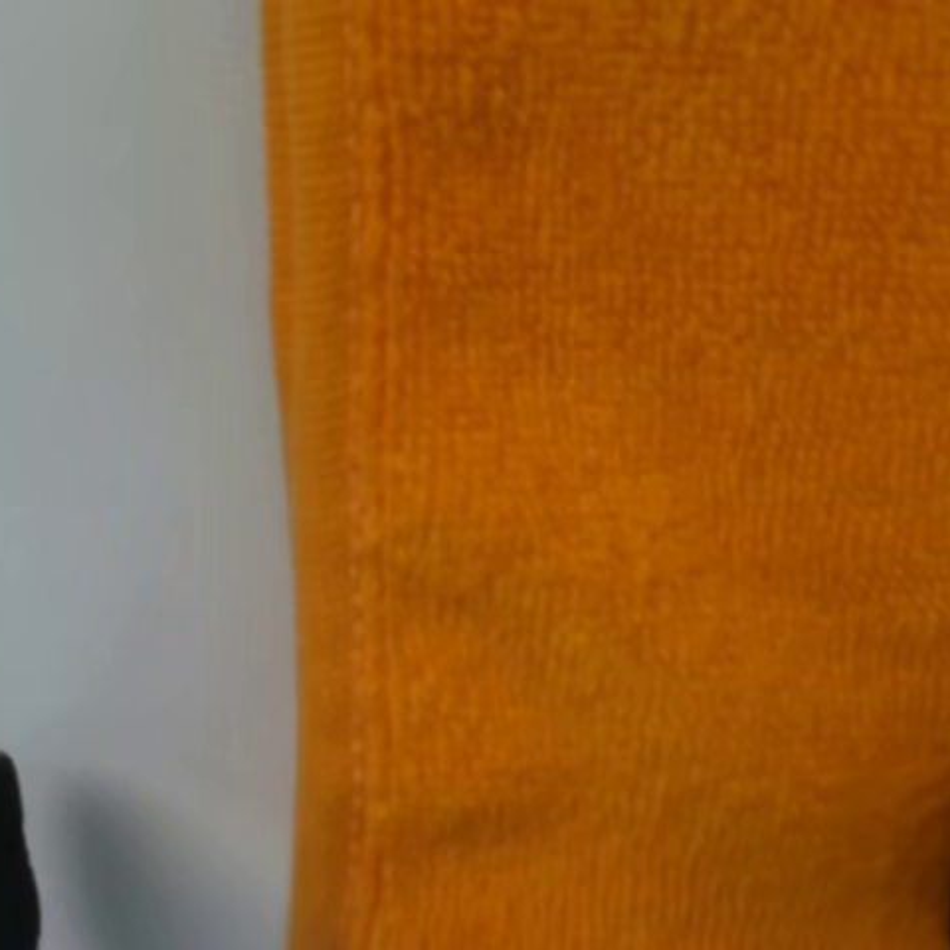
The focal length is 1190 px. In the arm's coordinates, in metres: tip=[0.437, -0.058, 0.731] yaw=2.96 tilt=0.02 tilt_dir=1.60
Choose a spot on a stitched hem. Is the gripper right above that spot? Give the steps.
Stitched hem: pixel (333, 596)
Going straight down, the gripper lands at: (489, 789)
Error right in the picture ≈ -0.015 m
Error up in the picture ≈ 0.022 m
Picture right, in the arm's axes = (cos(yaw), sin(yaw)) = (cos(2.96), sin(2.96)) = (-0.984, 0.181)
Picture up, in the arm's axes = (-sin(yaw), cos(yaw)) = (-0.181, -0.984)
Move = error right × picture right + error up × picture up = -0.015 × (-0.984, 0.181) + 0.022 × (-0.181, -0.984) = (0.011, -0.024) m
Goal = tip + move = (0.437, -0.058) + (0.011, -0.024) = (0.448, -0.082) m
Length of the move = √(0.011² + (-0.024)²) = 0.026 m
Lined up (within 0.02 m)? 0.026 ≥ 0.02, so no
